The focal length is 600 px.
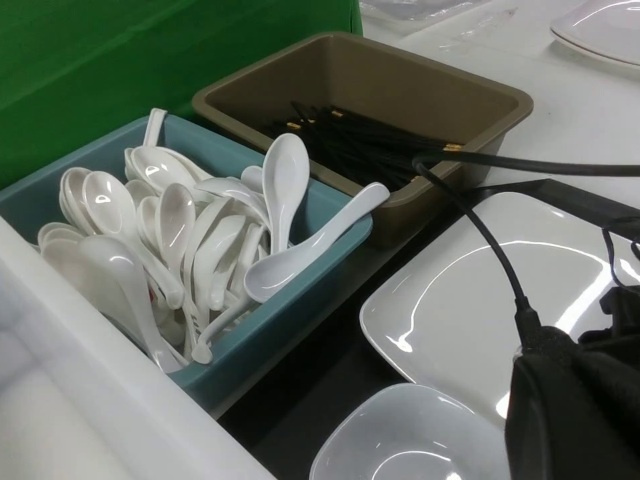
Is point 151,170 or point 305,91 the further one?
point 305,91

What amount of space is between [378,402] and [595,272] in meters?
0.237

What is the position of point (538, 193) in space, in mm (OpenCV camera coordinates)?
(212, -45, 586)

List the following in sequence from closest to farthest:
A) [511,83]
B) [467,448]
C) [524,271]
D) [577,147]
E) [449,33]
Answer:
[467,448] → [524,271] → [577,147] → [511,83] → [449,33]

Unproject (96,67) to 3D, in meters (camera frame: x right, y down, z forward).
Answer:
(-0.216, -0.167, 0.588)

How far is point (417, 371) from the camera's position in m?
0.463

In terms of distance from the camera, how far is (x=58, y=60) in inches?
21.94

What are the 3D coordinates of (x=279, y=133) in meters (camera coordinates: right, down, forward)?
(-0.048, -0.126, 0.713)

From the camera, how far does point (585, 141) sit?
0.690 m

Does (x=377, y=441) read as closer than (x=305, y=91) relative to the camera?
Yes

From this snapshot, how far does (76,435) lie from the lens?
0.462m

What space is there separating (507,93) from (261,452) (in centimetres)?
41.5

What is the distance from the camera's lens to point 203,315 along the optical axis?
45.7cm

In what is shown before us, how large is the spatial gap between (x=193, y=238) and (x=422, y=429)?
9.28 inches

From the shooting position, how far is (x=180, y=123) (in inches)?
24.60

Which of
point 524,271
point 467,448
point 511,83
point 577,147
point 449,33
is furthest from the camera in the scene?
point 449,33

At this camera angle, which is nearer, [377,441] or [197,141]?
[377,441]

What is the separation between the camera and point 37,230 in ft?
1.929

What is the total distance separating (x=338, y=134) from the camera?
2.326 feet

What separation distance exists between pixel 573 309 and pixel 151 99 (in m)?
0.467

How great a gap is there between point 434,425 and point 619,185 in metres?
0.361

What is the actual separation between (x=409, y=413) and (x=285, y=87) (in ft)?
1.497

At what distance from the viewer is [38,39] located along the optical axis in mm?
537
